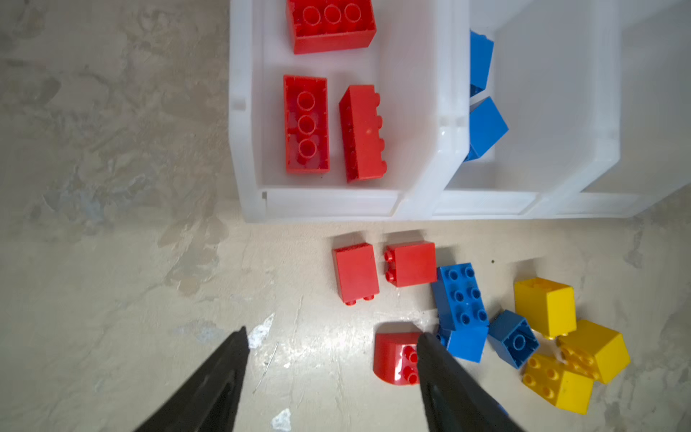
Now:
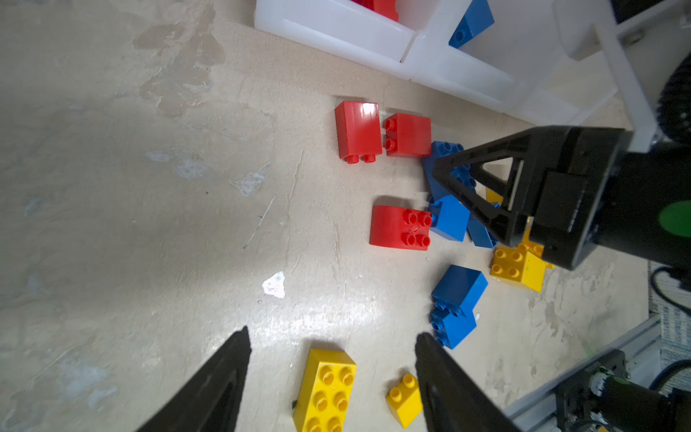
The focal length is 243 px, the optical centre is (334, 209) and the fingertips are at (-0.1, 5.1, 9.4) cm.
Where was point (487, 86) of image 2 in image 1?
[500, 207]
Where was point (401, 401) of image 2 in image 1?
out of view
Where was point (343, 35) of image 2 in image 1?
[326, 213]
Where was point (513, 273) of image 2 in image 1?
[547, 394]
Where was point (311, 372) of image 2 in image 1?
out of view
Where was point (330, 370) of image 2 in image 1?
out of view
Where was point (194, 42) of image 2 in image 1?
[203, 227]
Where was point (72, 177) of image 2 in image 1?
[122, 358]
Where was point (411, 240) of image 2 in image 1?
[413, 378]
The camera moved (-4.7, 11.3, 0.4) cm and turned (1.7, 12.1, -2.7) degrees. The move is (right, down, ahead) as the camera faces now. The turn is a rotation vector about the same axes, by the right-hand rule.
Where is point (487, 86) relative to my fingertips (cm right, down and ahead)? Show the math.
Same point in image 1: (500, 207)
Lens distortion: small
Without the rotation = (500, 207) rotated by (-1.7, -12.1, 2.7) degrees = (433, 220)
Shift in y = 220 - 86 = 134 px
Pixels from centre = 220 - 209 = 11 px
Depth = (focal length * move down - pixels from centre * move ahead) / shift = (243 * 11.3 - 11 * 0.4) / 134 = (2745.9 - 4.4) / 134 = 2741.5 / 134 = 20.5 cm
Right of the camera: about 13.0 cm
Down from the camera: about -9.7 cm
Offset = (right, down, depth) - fingertips = (13.0, -9.7, 20.5) - (-0.1, 5.1, 9.4) = (13.1, -14.8, 11.1) cm
Between the fingers? no
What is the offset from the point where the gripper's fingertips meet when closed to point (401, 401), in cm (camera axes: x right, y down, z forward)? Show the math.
Same point in image 1: out of view, so can't triangulate
Depth by eye: about 20.4 cm
Right of the camera: about 5.7 cm
Down from the camera: about 15.2 cm
Offset = (right, down, depth) - fingertips = (5.7, 15.2, 20.4) - (-0.1, 5.1, 9.4) = (5.8, 10.1, 11.0) cm
Between the fingers? no
